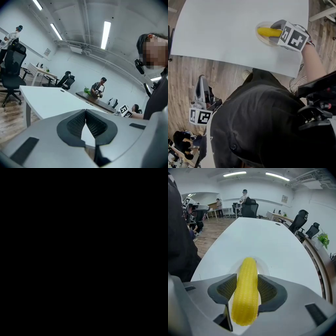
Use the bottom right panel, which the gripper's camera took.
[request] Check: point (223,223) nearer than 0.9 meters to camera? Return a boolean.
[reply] false
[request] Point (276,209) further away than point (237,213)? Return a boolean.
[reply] true
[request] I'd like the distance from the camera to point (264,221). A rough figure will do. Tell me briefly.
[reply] Approximately 0.6 meters.
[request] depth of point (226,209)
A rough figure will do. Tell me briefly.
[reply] Approximately 3.0 meters.
